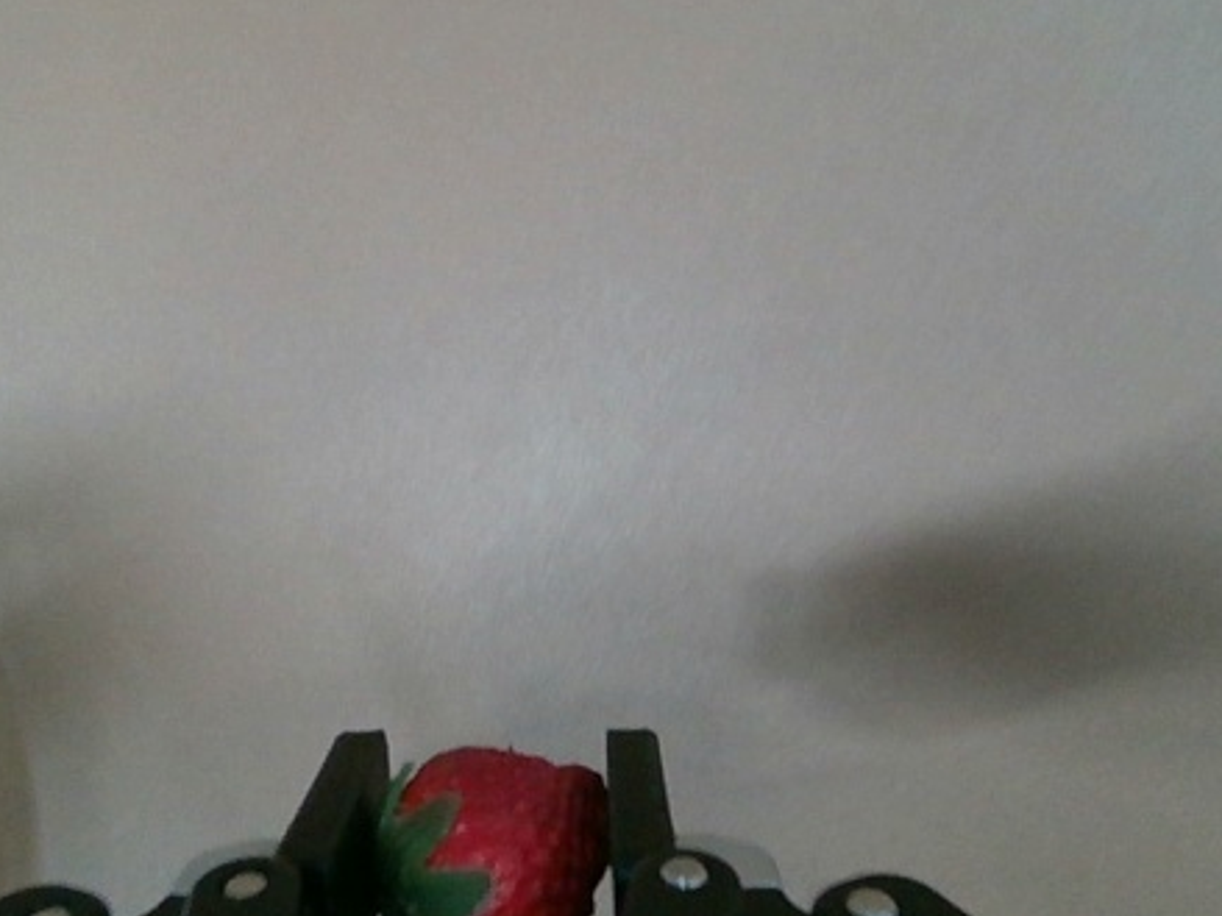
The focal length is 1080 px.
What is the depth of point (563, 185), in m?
0.231
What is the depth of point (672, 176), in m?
0.219
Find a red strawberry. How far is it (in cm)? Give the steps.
Location: (494, 836)
Endpoints: (379, 859), (591, 904)
Size in the image = √((591 − 379)² + (904 − 859)²) = 217 px
Physical size ≈ 2.7 cm
Distance from the camera = focal length × physical size / size in the image = 1080 × 2.7 / 217 = 13.4 cm
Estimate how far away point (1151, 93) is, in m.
0.176
